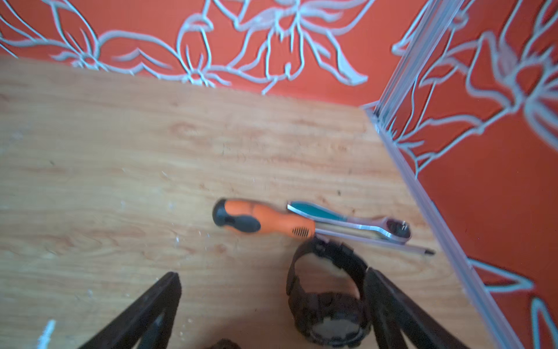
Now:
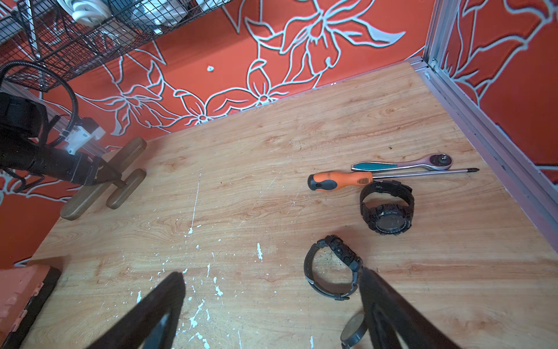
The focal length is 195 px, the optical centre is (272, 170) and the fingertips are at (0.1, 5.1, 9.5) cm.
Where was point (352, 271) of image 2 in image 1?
out of view
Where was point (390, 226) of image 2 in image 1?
[331, 333]
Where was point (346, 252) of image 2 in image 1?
out of view
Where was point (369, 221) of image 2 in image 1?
[300, 318]
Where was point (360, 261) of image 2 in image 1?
out of view
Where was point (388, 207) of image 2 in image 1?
[341, 301]
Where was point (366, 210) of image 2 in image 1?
[300, 293]
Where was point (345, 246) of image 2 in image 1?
out of view
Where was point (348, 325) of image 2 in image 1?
out of view
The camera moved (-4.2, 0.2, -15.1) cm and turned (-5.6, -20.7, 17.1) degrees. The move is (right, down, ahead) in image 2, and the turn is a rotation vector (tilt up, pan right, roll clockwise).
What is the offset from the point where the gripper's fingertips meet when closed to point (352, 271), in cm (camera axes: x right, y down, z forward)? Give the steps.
In image 1: out of view, so can't triangulate
Depth ≈ 25.3 cm
Right of the camera ≈ 10.4 cm
Down from the camera ≈ 12.3 cm
From the fingertips = (right, down, depth) - fingertips = (10.4, 12.3, 25.3) - (0.1, 5.1, 9.5) = (10.3, 7.2, 15.8) cm
Between the fingers? no
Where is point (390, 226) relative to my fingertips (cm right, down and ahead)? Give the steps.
In image 1: (331, 333)
Lens distortion: small
Without the rotation = (331, 333) rotated by (5.6, 20.7, -17.1) degrees = (467, 299)
Parallax in x = 467 - 390 = 77 px
Pixels from centre = 467 - 272 = 195 px
Depth = (focal length × move right - pixels from centre × move ahead) / parallax = (195 × (-4.2) - 195 × (-15.1)) / 77 = (-819 - (-2944.5)) / 77 = 2125.5 / 77 = 27.6 cm
Right of the camera ≈ 16.7 cm
Down from the camera ≈ 7.5 cm
From the fingertips = (right, down, depth) - fingertips = (16.7, 7.5, 27.6) - (0.1, 5.1, 9.5) = (16.6, 2.4, 18.1) cm
Between the fingers? no
